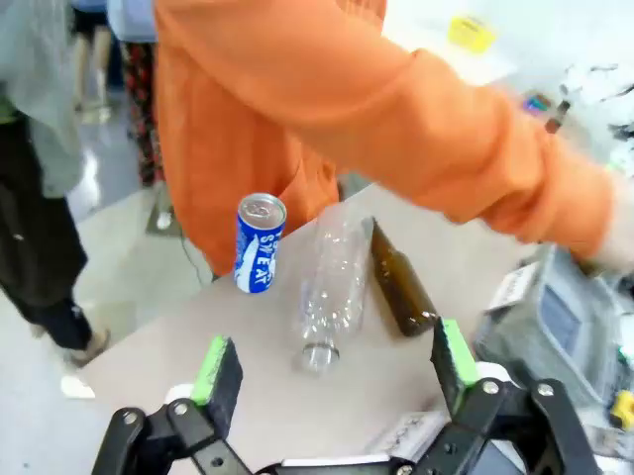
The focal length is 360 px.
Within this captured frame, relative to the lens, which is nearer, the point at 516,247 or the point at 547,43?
the point at 516,247

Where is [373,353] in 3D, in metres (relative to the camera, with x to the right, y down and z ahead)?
(0.073, 0.144, 0.449)

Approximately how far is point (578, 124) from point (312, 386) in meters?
2.778

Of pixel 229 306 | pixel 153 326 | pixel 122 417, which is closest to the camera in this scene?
pixel 122 417

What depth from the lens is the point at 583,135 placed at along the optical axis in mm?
1969

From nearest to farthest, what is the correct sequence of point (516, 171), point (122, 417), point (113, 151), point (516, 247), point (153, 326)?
point (122, 417), point (516, 171), point (153, 326), point (516, 247), point (113, 151)

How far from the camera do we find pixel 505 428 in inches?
3.37

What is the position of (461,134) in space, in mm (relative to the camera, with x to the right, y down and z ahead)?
(99, -76, 228)

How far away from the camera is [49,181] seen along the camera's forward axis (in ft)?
1.698

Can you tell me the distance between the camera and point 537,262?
529 millimetres

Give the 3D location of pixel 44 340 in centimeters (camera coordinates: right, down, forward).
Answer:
(-100.9, 36.1, 101.5)

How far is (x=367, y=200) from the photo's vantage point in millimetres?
632

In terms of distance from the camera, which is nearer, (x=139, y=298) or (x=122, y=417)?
(x=122, y=417)

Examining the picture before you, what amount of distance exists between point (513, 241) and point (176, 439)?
0.739 metres

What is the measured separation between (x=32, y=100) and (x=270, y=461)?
1.597 feet

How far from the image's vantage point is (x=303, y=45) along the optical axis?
0.723 ft

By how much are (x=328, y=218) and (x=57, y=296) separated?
62.9cm

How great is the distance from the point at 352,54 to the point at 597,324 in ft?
2.211

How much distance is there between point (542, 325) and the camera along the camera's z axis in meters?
0.389

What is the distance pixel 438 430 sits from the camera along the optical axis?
0.327 meters

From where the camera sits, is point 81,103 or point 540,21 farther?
point 540,21

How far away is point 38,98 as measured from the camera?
29.5 cm

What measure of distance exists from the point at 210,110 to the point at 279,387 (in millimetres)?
338
